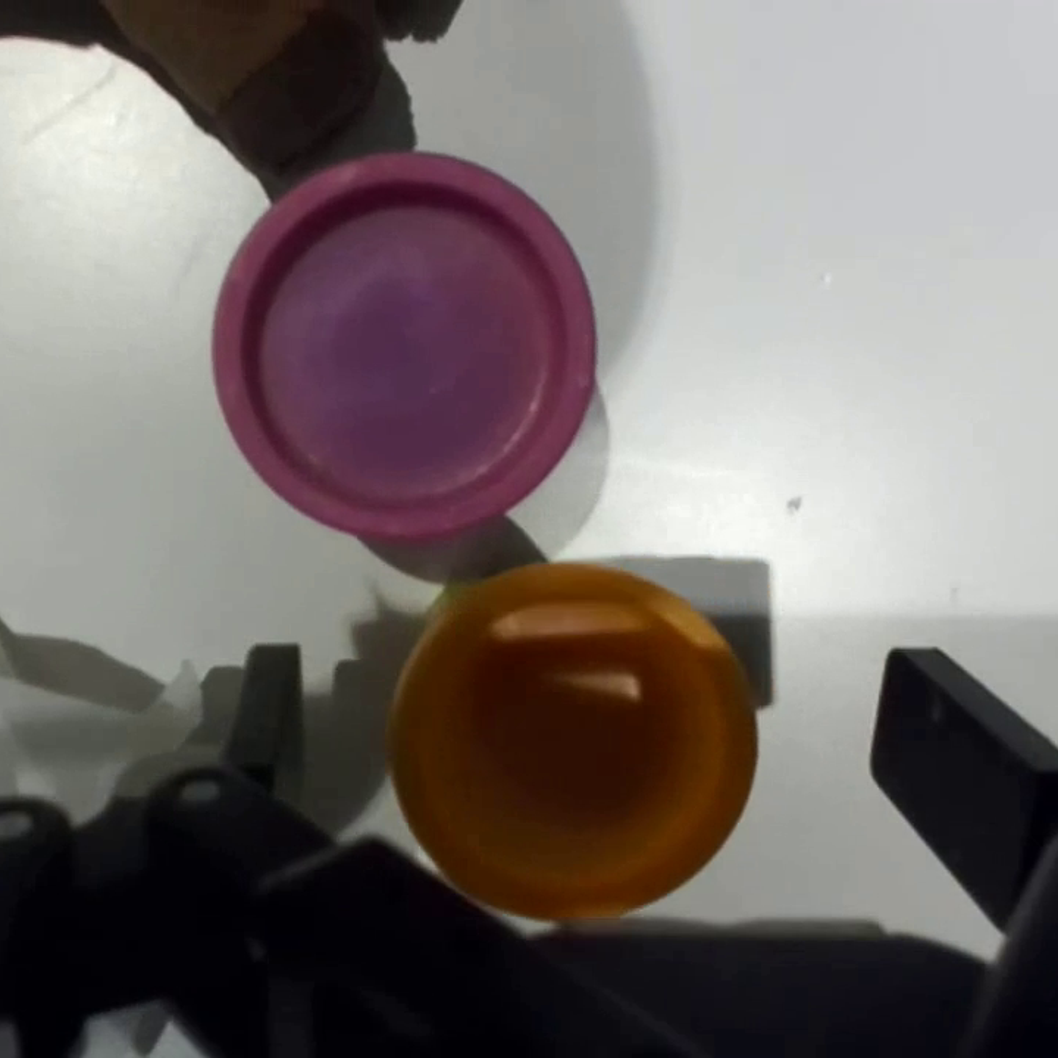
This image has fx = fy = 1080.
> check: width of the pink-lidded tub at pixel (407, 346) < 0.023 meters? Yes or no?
No.
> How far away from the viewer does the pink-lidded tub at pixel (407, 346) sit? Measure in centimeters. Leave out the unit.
14.5
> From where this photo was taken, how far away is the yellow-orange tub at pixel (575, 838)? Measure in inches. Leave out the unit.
6.0
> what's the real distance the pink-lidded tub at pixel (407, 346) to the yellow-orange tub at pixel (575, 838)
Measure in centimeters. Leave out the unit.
7.3
